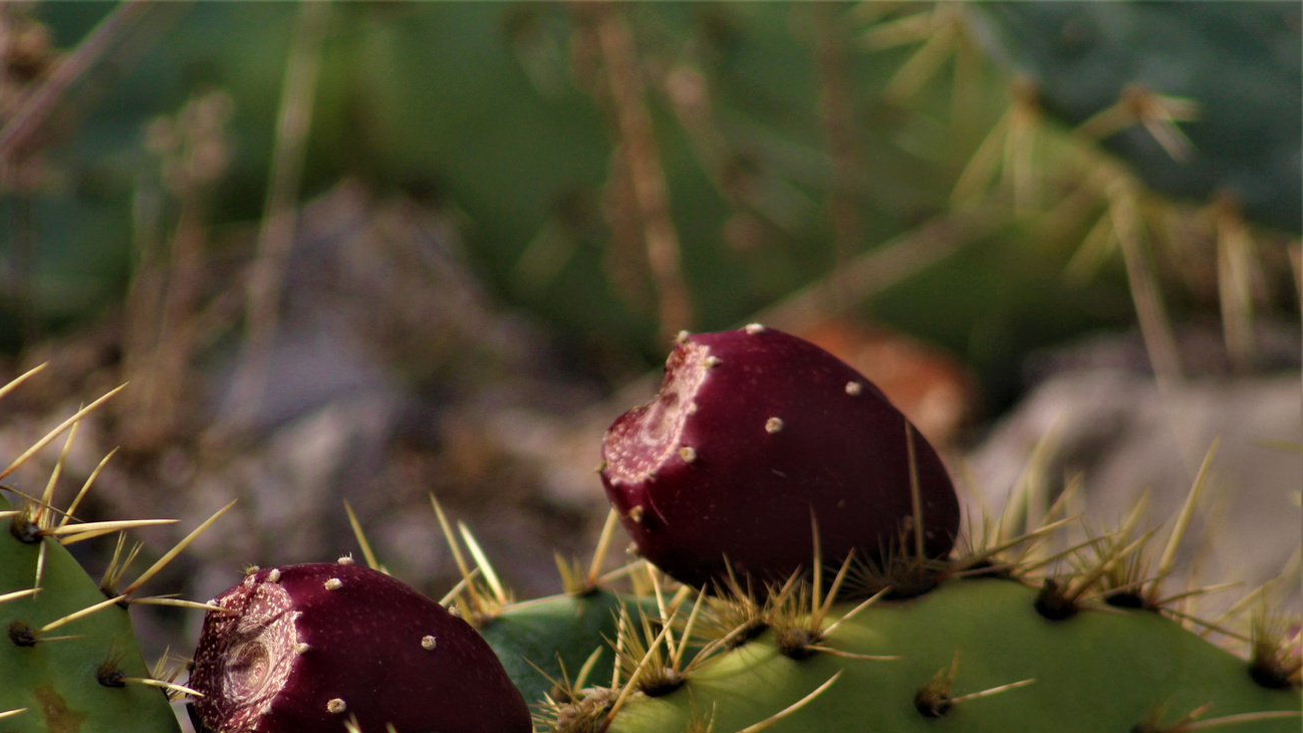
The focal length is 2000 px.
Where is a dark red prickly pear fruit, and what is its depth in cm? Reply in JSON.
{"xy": [768, 464], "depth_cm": 33.8}
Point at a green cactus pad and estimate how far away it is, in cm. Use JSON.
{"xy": [553, 638], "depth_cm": 36.8}
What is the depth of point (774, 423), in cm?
33.5
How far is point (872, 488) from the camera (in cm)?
34.3
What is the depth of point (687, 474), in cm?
33.8
